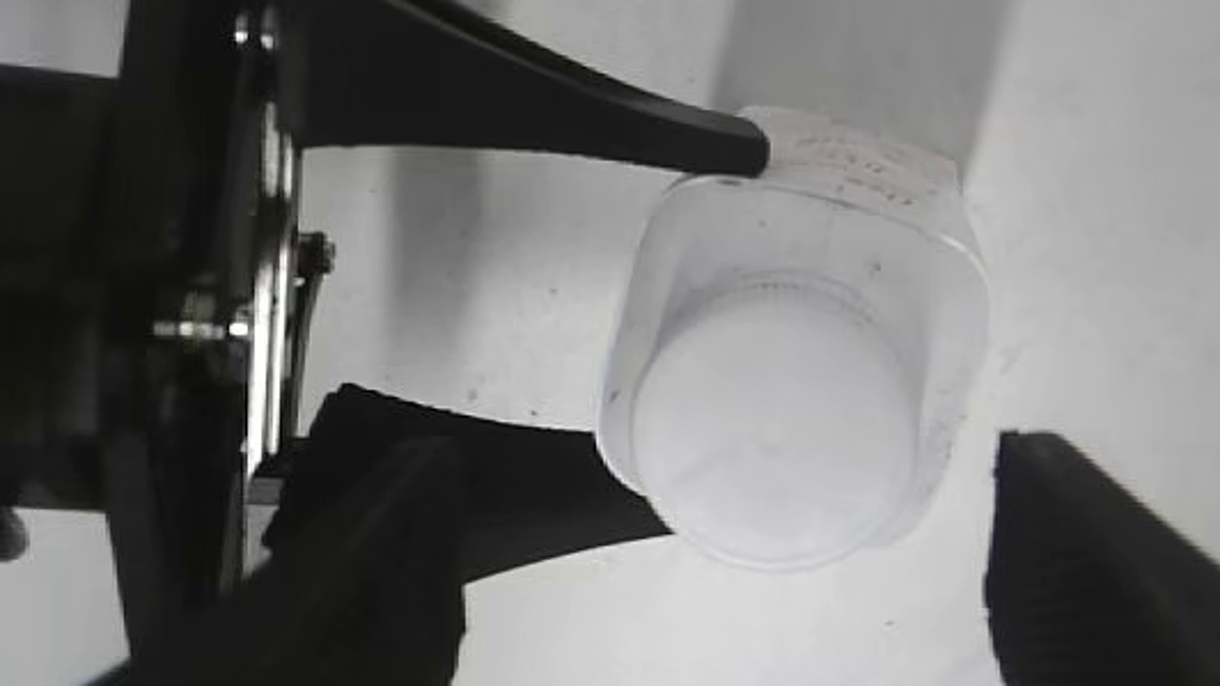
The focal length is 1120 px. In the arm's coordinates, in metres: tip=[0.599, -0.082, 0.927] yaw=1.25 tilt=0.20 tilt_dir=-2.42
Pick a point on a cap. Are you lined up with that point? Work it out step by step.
Cap: at (767, 425)
Going straight down, the gripper lands at: (755, 432)
Gap right in the image ≈ 0.002 m
Gap up in the image ≈ 0.002 m
Image right, in the arm's axes = (cos(yaw), sin(yaw)) = (cos(1.25), sin(1.25)) = (0.315, 0.949)
Image up, in the arm's axes = (-sin(yaw), cos(yaw)) = (-0.949, 0.315)
Move = gap right × image right + gap up × image up = 0.002 × (0.315, 0.949) + 0.002 × (-0.949, 0.315) = (-0.001, 0.003) m
New position = tip + move = (0.599, -0.082) + (-0.001, 0.003) = (0.598, -0.079) m
Distance to move = √((-0.001)² + 0.003²) = 0.003 m
Lined up (within 0.02 m)? 0.003 < 0.02, so yes
